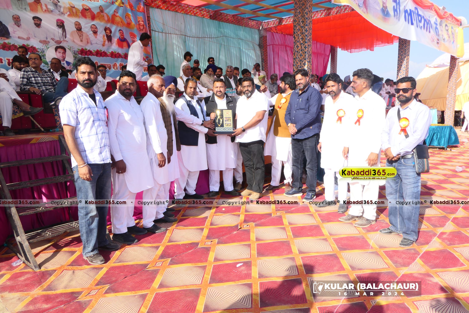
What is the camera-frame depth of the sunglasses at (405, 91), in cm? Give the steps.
Edges: (394, 88), (414, 88)
True size parallel to the image plane ≈ 19.7 cm
Size in pixels = 414 - 394 = 20 px
Focal length ≈ 350 px
Distance from the camera = focal length × true size / size in pixels = 350 × 19.7 / 20 = 344.8 cm
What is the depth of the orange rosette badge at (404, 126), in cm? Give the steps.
Edges: (404, 117), (404, 134)
True size parallel to the image plane ≈ 17.7 cm
Size in pixels = 134 - 117 = 17 px
Distance from the camera = focal length × true size / size in pixels = 350 × 17.7 / 17 = 364.4 cm
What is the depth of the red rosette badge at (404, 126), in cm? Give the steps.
Edges: (405, 117), (404, 135)
True size parallel to the image plane ≈ 17.7 cm
Size in pixels = √((405 - 404)² + (135 - 117)²) = 18 px
Distance from the camera = focal length × true size / size in pixels = 350 × 17.7 / 18 = 344.2 cm
